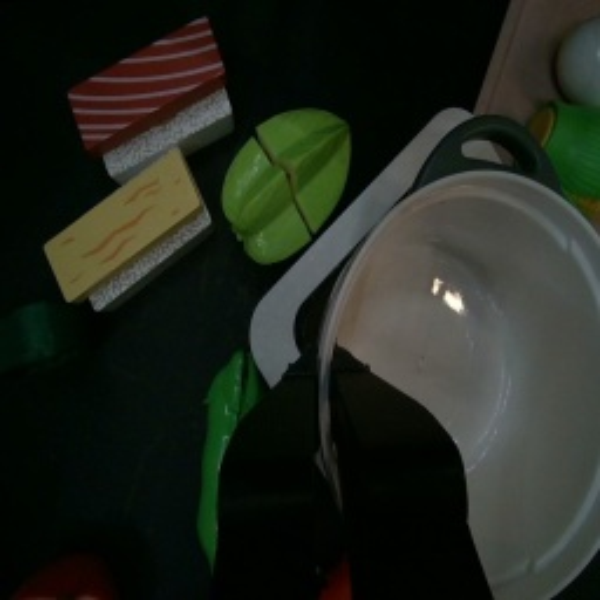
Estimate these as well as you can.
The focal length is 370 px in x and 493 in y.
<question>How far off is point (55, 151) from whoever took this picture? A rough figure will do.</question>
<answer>223mm</answer>
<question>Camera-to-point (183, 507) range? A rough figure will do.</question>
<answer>215mm</answer>
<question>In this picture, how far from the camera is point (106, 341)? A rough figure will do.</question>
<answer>215mm</answer>
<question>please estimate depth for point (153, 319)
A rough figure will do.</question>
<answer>217mm</answer>
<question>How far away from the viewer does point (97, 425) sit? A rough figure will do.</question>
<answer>213mm</answer>
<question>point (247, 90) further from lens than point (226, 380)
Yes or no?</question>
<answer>yes</answer>
